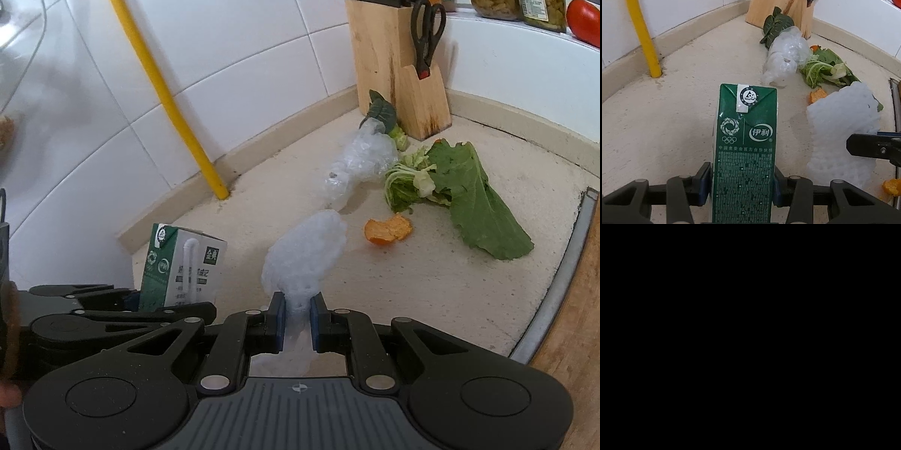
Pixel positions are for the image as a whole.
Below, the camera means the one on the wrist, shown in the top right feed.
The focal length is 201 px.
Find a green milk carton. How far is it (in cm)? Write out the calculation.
Pixel: (746, 139)
Edges: (714, 153), (775, 157)
Apparent size = √((775 - 714)² + (157 - 153)²) = 61 px
Real size ≈ 3.7 cm
Depth = focal length · real size / apparent size = 201 · 3.7 / 61 = 12.2 cm
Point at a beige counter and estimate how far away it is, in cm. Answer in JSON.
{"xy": [643, 122], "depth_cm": 24.5}
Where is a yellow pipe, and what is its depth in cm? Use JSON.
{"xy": [638, 15], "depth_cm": 23.5}
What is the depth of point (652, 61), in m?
0.283
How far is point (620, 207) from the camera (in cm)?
6.4
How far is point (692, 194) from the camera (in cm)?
10.0
